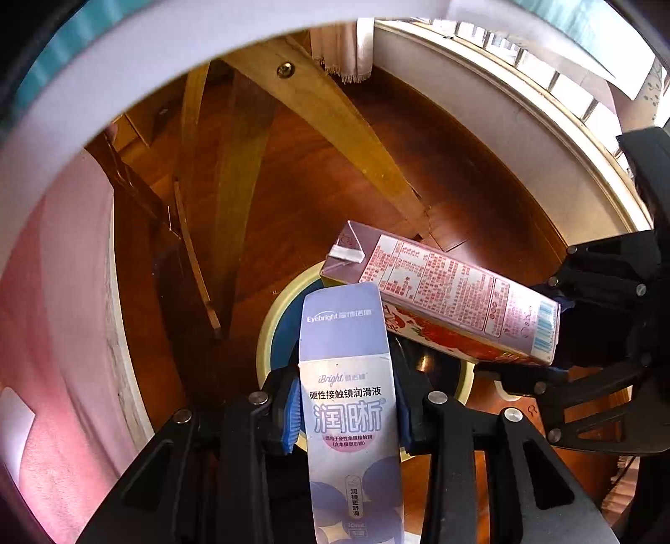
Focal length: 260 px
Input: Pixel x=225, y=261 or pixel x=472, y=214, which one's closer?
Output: Comparing pixel x=472, y=214 with pixel x=225, y=261, the nearer to the camera is pixel x=225, y=261.
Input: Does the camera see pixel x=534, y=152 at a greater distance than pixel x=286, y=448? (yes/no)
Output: yes
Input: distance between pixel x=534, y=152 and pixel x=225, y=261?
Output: The distance of pixel x=534, y=152 from pixel x=225, y=261 is about 27.5 inches.
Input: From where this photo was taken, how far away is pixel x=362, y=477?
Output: The photo places pixel x=362, y=477 at a depth of 2.8 inches.
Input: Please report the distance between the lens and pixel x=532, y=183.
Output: The depth of pixel x=532, y=183 is 19.7 inches.
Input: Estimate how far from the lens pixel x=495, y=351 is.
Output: From where the picture was taken, pixel x=495, y=351 is about 4.2 inches away.
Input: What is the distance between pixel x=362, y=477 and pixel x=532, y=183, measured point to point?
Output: The Euclidean distance from pixel x=362, y=477 to pixel x=532, y=183 measures 28.7 inches.
